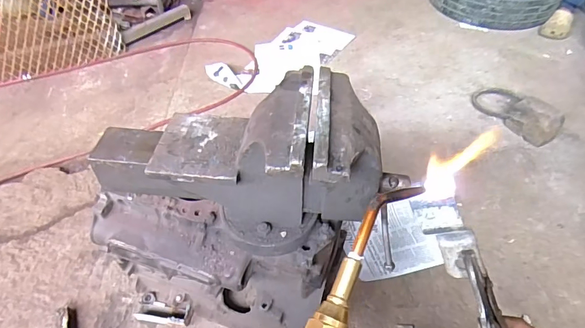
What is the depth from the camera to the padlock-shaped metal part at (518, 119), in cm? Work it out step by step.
Edges: (478, 90), (554, 139)
True size parallel to the image plane ~ 29.9 cm
Apparent size = sqrt((554 - 478)**2 + (139 - 90)**2) = 90 px
Focal length ~ 390 px
Distance = focal length * true size / apparent size = 390 * 29.9 / 90 = 129.6 cm
